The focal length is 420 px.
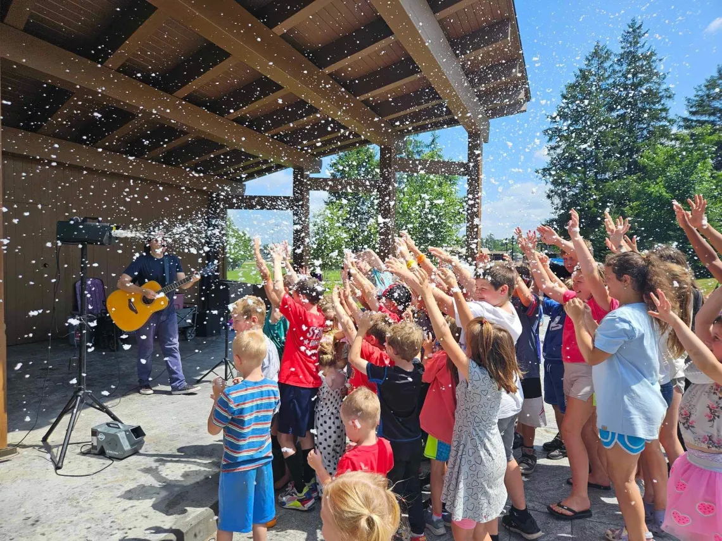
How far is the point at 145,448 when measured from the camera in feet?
11.7

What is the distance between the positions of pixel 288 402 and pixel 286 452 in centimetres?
36

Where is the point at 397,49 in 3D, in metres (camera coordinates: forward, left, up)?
(4.91, -0.43, 2.61)

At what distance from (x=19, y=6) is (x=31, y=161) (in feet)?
17.1

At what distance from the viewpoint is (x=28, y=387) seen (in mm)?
5160

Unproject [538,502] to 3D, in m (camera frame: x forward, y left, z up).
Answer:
(2.99, -1.27, -1.67)

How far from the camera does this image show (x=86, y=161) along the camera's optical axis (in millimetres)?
7922

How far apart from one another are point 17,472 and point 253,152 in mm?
5316

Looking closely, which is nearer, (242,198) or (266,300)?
(266,300)

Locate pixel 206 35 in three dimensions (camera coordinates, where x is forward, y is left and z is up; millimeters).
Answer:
(3762, 1397, 2128)

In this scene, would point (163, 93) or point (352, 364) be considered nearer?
point (352, 364)

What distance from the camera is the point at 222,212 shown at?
37.6 feet

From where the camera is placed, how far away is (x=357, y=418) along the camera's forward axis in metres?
2.10

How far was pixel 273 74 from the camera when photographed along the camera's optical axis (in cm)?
452

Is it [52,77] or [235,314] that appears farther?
[52,77]

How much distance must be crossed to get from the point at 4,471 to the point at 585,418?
14.0 feet

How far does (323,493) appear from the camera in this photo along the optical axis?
4.49 ft

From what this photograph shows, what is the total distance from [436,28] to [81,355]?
457cm

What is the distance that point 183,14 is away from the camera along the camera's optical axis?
3.50 m

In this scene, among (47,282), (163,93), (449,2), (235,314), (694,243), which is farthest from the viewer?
(47,282)

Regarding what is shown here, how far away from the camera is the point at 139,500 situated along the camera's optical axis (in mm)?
2793

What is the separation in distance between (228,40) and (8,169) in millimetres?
6342

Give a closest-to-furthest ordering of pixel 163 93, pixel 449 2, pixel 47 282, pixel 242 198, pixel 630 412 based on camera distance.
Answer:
pixel 630 412
pixel 449 2
pixel 163 93
pixel 47 282
pixel 242 198
